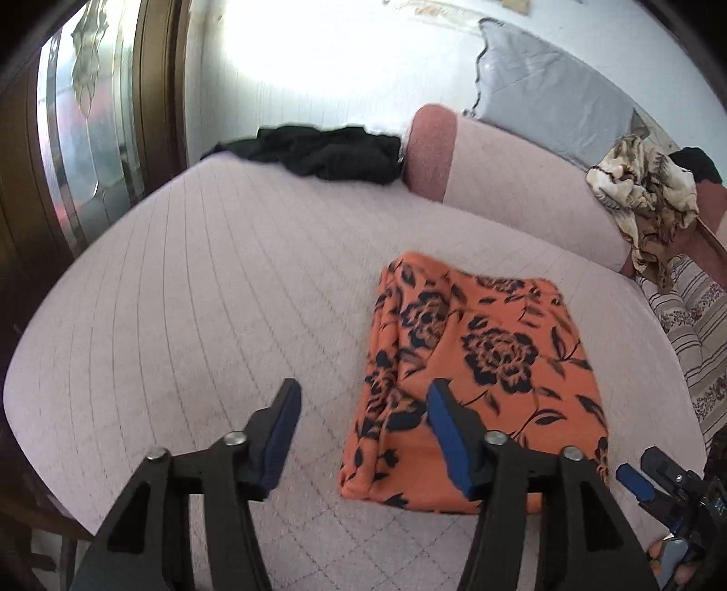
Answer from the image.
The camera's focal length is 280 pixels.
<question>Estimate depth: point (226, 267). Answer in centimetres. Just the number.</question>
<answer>33.6</answer>
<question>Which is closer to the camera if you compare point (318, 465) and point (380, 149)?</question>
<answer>point (318, 465)</answer>
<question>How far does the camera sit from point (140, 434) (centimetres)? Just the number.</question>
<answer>18.5</answer>
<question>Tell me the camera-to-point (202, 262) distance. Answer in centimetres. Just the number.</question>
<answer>33.8</answer>
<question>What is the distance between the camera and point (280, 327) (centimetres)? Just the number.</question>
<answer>28.5</answer>
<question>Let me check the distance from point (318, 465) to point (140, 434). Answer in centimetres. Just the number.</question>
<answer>17.8</answer>
